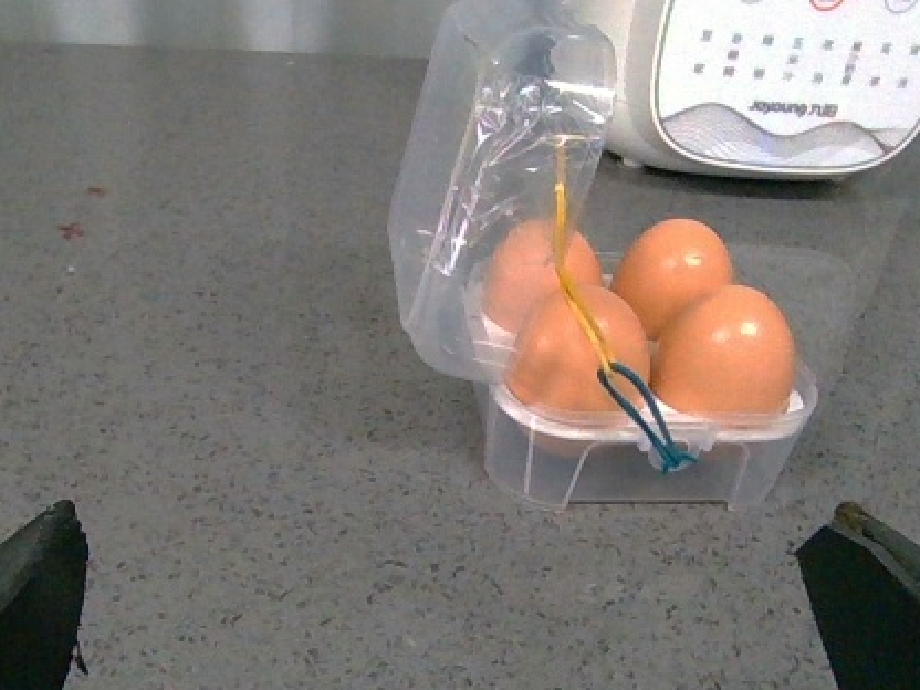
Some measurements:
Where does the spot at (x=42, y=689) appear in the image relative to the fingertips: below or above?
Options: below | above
below
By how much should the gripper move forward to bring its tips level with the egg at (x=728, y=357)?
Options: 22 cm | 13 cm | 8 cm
13 cm
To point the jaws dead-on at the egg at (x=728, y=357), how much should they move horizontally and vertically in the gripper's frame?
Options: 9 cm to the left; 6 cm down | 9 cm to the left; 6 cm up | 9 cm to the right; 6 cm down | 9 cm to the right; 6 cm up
9 cm to the right; 6 cm down
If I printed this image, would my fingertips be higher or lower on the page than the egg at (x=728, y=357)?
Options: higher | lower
lower
